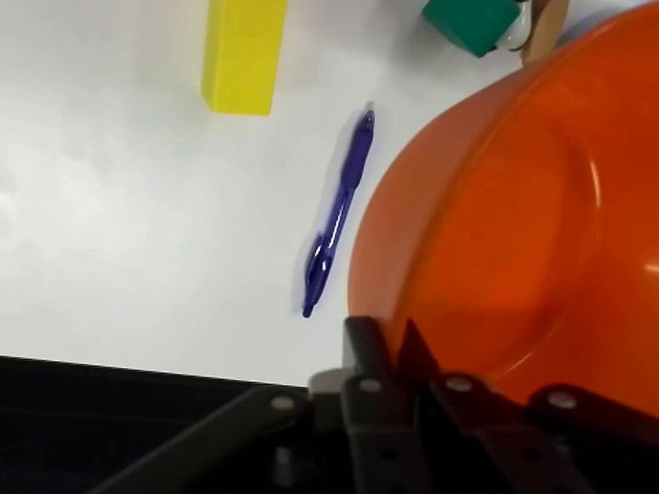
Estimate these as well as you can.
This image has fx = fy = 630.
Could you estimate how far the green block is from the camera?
320 mm
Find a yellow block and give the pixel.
(243, 43)
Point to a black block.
can't see any black block
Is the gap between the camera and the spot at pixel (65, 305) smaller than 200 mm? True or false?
false
